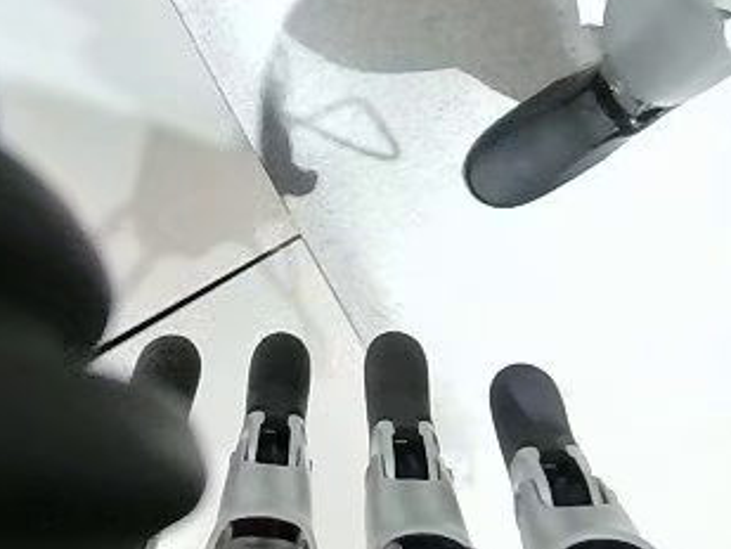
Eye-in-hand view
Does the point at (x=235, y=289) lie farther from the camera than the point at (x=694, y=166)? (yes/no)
no
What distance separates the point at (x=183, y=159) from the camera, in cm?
~38.9 cm
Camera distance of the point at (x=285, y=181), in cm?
~58.1 cm
